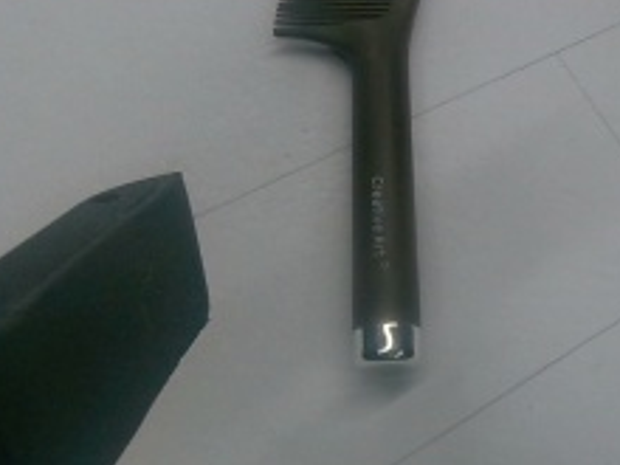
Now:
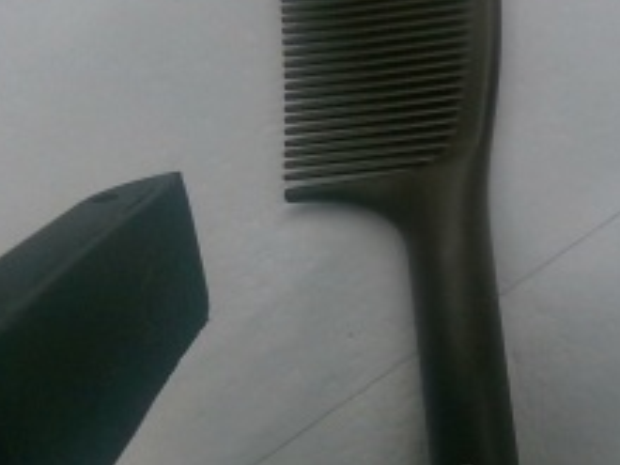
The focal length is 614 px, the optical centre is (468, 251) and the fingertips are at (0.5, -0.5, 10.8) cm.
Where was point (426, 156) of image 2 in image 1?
[372, 14]
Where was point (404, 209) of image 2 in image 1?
[353, 50]
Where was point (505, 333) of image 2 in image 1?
[413, 143]
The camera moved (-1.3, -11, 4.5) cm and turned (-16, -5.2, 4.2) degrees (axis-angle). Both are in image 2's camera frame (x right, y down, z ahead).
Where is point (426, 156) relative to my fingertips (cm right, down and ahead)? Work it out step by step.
Same point in image 1: (372, 14)
Lens distortion: small
With the camera's turn undone = (372, 14) rotated by (16, 5.2, -4.2) degrees = (391, -201)
Disparity in y = -201 - 156 = -357 px
Pixels from centre = -201 - 251 = -452 px
Depth = (focal length * move down - pixels from centre * move ahead) / disparity = (614 * (-11) - (-452) * 4.5) / (-357) = (-6754 - (-2034)) / (-357) = -4720 / (-357) = 13.2 cm
Right of the camera = (x - centre x) * depth / focal length = (426 - 468) * 13.2 / 614 = -0.9 cm
Down from the camera = (y - centre y) * depth / focal length = (156 - 251) * 13.2 / 614 = -2.0 cm
From the fingertips = (right, down, depth) - fingertips = (-0.9, -2.0, 13.2) - (0.5, -0.5, 10.8) = (-1.4, -1.5, 2.4) cm
Would the fingertips close on that exact spot? no
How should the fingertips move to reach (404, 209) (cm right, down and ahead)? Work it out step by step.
Same point in image 1: (353, 50)
Lens distortion: small
With the camera's turn undone = (353, 50) rotated by (16, 5.2, -4.2) degrees = (375, -151)
Disparity in y = -151 - 209 = -360 px
Pixels from centre = -151 - 251 = -402 px
Depth = (focal length * move down - pixels from centre * move ahead) / disparity = (614 * (-11) - (-402) * 4.5) / (-360) = (-6754 - (-1809)) / (-360) = -4945 / (-360) = 13.7 cm
Right of the camera = (x - centre x) * depth / focal length = (404 - 468) * 13.7 / 614 = -1.4 cm
Down from the camera = (y - centre y) * depth / focal length = (209 - 251) * 13.7 / 614 = -0.9 cm
From the fingertips = (right, down, depth) - fingertips = (-1.4, -0.9, 13.7) - (0.5, -0.5, 10.8) = (-1.9, -0.4, 2.9) cm
Would the fingertips close on that exact spot? no
